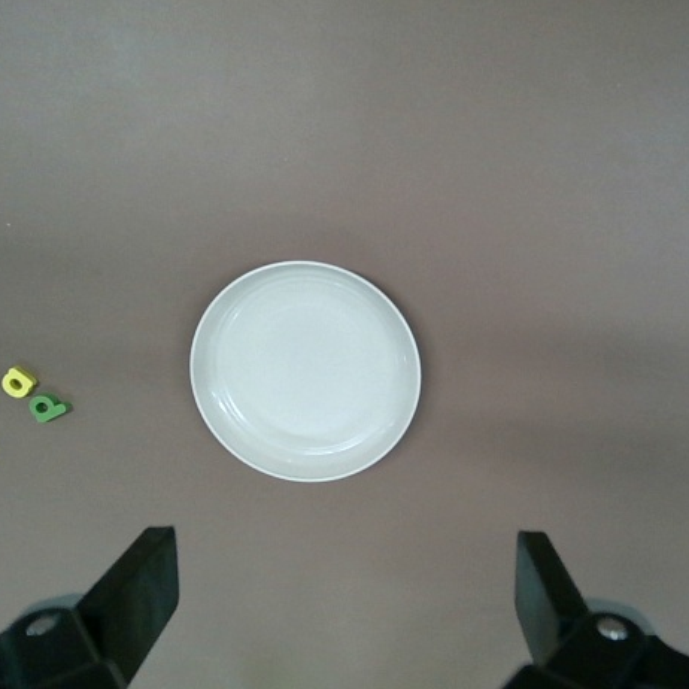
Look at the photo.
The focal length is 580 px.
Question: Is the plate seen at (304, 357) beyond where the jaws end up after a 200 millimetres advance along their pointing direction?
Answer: Yes.

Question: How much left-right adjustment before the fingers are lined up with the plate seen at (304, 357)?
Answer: Left: 2.4 inches.

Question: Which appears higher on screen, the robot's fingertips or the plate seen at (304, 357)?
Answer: The plate seen at (304, 357).

